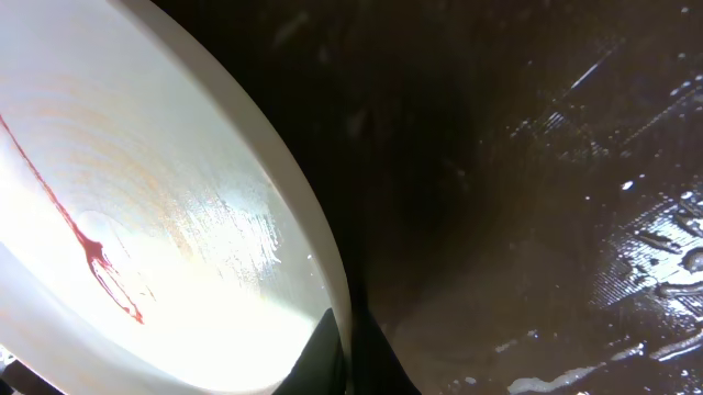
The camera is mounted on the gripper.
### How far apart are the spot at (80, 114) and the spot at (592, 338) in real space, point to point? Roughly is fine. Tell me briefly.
That's roughly 5 in.

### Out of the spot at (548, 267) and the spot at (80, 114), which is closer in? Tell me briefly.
The spot at (548, 267) is closer.

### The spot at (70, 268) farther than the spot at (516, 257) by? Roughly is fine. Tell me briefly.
The gap is 3 in.

